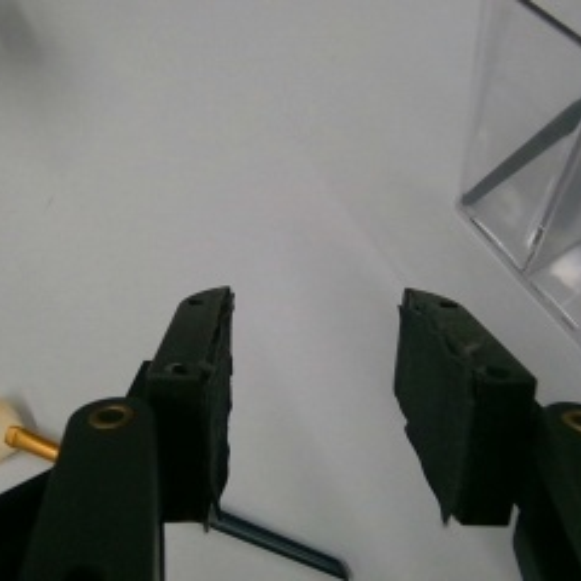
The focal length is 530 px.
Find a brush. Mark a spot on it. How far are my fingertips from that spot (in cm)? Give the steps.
Where the fingertips would meet: at (305, 321), depth ≈ 11.2 cm
Brush: at (1, 436), depth ≈ 21.3 cm
Forward = object depth - fingertip depth = 21.3 - 11.2 = 10.1 cm
Right of the fingertips ≈ -11.5 cm
Down from the fingertips ≈ 5.3 cm
Total distance = sqrt(forward^2 + right^2 + down^2) = sqrt(10.1^2 + (-11.5)^2 + 5.3^2) = 16.2 cm
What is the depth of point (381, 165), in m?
0.229
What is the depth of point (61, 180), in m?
0.278
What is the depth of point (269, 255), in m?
0.224
